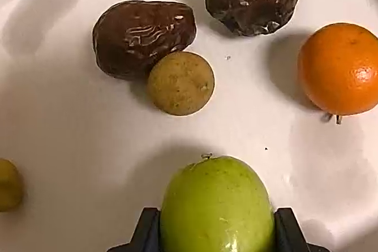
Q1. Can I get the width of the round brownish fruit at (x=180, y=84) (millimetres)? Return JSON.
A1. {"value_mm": 25}

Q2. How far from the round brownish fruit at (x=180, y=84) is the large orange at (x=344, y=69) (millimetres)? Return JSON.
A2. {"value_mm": 59}

